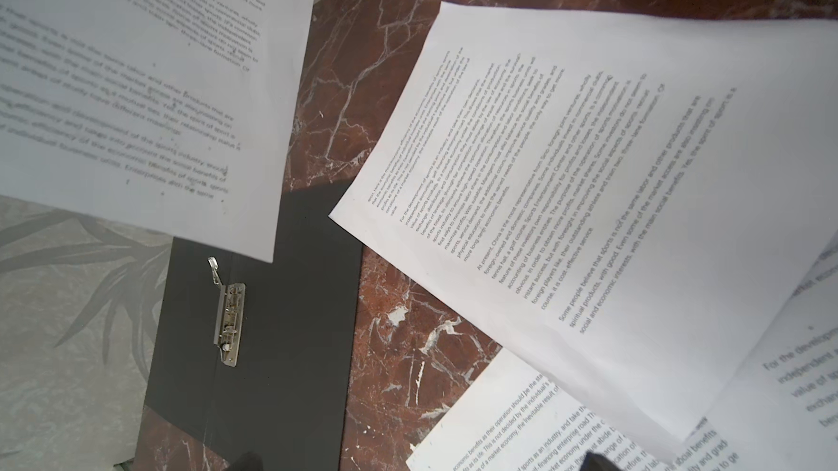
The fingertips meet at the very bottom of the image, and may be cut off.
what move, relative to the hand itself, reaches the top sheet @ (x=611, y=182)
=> 121 mm right, 51 mm up, 139 mm forward
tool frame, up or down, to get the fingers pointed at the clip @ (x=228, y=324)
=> Down
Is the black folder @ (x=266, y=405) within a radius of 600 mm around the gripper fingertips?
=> Yes
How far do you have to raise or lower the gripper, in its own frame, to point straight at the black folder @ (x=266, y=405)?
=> 189 mm down
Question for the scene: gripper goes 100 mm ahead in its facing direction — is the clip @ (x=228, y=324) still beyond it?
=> Yes
